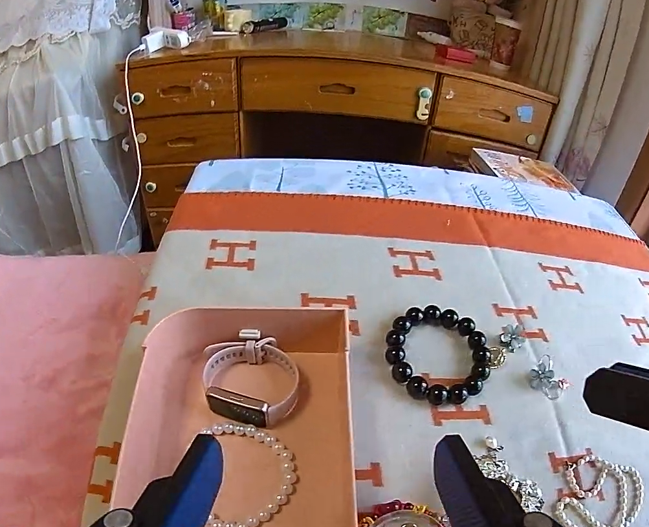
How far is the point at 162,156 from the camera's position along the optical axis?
42.48 inches

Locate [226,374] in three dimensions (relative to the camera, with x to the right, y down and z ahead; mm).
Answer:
(-70, 78, 271)

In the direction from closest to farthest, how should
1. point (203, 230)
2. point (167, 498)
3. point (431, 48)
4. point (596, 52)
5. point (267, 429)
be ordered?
1. point (167, 498)
2. point (267, 429)
3. point (203, 230)
4. point (596, 52)
5. point (431, 48)

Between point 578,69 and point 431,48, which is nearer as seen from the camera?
point 578,69

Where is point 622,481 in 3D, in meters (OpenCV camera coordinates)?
(0.235, 0.153, 0.208)

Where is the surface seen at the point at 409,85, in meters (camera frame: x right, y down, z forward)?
(0.210, -0.463, 0.933)

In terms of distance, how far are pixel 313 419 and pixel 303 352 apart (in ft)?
0.18

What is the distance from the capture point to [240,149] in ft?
3.52

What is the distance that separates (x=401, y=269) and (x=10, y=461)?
0.49 metres

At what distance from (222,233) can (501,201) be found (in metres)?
0.36

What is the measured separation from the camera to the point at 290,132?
1117mm

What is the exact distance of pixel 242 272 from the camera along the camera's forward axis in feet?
1.17

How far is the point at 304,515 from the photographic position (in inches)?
7.77

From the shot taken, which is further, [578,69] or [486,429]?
[578,69]

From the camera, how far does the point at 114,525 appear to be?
0.06m

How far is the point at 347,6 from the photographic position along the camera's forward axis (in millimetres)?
1238

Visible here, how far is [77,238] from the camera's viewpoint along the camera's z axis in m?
1.14

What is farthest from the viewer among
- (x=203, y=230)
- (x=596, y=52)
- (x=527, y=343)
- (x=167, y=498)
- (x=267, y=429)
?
(x=596, y=52)

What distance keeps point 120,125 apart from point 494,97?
1055mm

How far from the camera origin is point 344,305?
332mm

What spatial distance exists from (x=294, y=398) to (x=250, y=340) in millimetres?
54

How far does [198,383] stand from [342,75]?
2.900ft

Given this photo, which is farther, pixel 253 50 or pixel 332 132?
pixel 332 132
